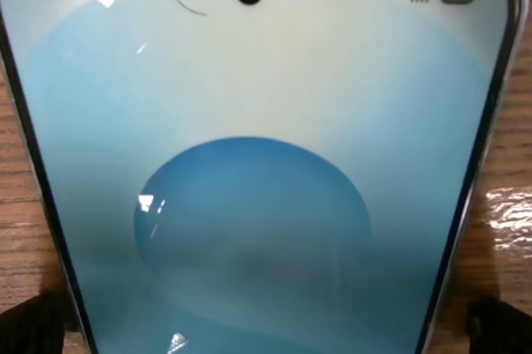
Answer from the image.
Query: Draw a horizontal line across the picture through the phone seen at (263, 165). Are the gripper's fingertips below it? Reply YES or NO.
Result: YES.
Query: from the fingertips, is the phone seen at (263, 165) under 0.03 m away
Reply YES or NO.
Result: NO.
